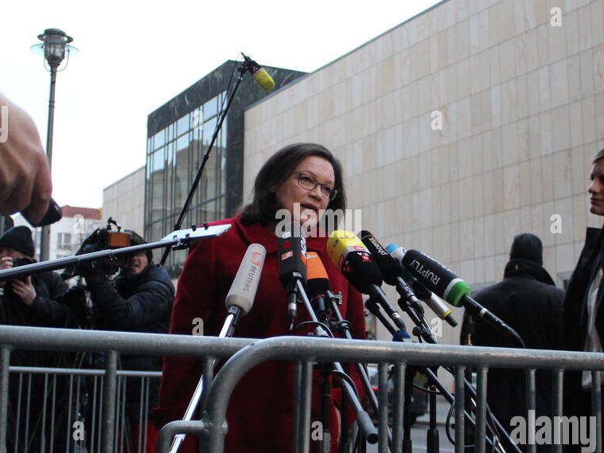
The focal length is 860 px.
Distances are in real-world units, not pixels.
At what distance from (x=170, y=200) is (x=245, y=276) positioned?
133 ft

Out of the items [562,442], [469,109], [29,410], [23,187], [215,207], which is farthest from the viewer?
[215,207]

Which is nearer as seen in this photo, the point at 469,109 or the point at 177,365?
the point at 177,365

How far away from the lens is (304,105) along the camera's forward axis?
37.1m

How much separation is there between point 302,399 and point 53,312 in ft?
12.1

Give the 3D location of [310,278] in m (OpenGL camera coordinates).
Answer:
(0.03, -0.16, -2.63)

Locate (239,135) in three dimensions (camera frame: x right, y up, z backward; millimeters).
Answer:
(-2906, 4242, -40367)

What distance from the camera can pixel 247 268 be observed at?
279cm

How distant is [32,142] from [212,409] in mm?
1029

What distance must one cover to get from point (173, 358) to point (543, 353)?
1211 millimetres

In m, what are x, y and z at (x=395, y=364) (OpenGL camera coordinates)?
(0.23, -0.34, -2.12)

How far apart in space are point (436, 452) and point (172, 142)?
39.1m

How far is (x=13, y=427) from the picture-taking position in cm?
373

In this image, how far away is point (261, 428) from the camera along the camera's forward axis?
278cm

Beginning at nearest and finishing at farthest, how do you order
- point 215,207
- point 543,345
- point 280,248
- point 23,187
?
point 23,187
point 280,248
point 543,345
point 215,207

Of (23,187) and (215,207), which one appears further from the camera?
(215,207)

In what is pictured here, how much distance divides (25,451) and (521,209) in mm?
24241

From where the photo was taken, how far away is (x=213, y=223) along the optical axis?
3409 mm

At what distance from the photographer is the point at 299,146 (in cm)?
347

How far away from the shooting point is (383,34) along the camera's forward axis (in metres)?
33.0

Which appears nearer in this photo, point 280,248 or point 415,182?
point 280,248

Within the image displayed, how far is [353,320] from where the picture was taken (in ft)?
11.0

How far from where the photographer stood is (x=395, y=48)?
3240cm
